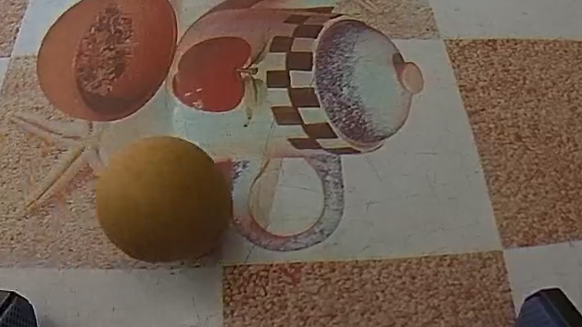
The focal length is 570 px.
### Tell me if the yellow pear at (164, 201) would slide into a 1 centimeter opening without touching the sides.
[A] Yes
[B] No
B

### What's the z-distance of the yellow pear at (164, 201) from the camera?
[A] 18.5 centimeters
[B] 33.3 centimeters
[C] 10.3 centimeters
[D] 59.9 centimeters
C

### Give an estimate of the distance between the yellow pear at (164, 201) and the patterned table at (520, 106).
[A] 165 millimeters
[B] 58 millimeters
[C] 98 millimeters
C

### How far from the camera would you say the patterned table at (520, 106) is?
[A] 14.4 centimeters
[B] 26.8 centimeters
A

